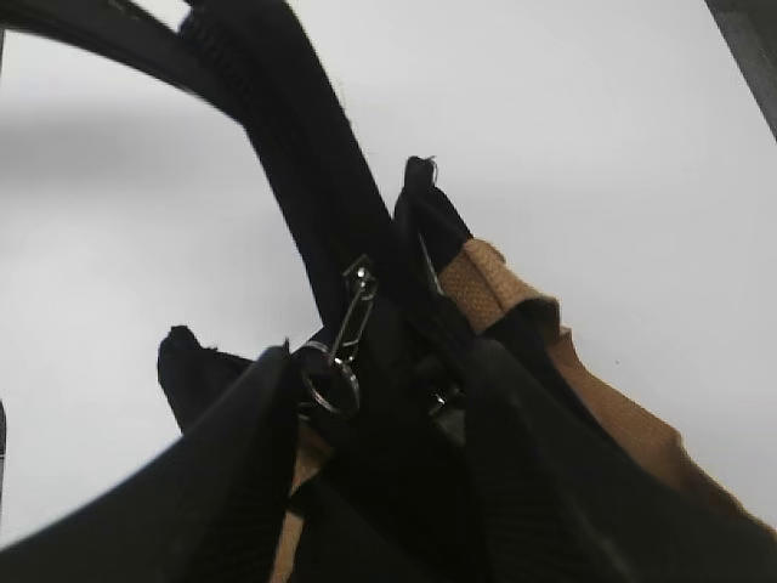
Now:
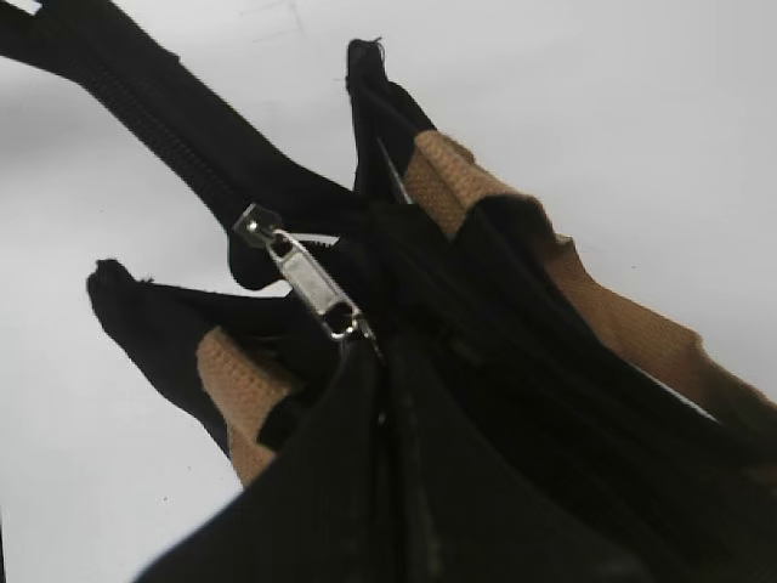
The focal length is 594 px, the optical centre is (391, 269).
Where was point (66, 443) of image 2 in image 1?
[58, 467]
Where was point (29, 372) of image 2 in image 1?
[34, 391]
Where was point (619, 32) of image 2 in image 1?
[623, 160]
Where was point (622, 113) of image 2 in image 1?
[619, 232]
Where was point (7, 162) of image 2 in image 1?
[47, 186]
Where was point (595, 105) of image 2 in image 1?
[596, 221]
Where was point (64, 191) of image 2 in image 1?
[98, 222]
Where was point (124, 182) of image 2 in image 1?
[156, 223]
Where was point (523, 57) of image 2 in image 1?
[537, 168]
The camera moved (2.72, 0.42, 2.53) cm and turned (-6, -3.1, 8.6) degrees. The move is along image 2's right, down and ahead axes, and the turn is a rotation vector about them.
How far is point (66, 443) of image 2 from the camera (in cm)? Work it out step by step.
In image 1: (58, 467)
Lens distortion: small
Corrected for the turn = (58, 467) rotated by (6, 3.1, -8.6) degrees = (135, 438)
Disparity in x = 135 - 66 = 69 px
Pixels from centre = 135 - 391 = -256 px
Depth = (focal length * move right - pixels from centre * move ahead) / disparity = (594 * 2.72 - (-256) * 2.53) / 69 = (1615.68 - (-647.68)) / 69 = 2263.36 / 69 = 32.8 cm
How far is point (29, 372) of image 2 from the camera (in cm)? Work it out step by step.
In image 1: (34, 391)
Lens distortion: small
Corrected for the turn = (34, 391) rotated by (6, 3.1, -8.6) degrees = (99, 372)
Disparity in x = 99 - 29 = 70 px
Pixels from centre = 99 - 391 = -292 px
Depth = (focal length * move right - pixels from centre * move ahead) / disparity = (594 * 2.72 - (-292) * 2.53) / 70 = (1615.68 - (-738.76)) / 70 = 2354.44 / 70 = 33.6 cm
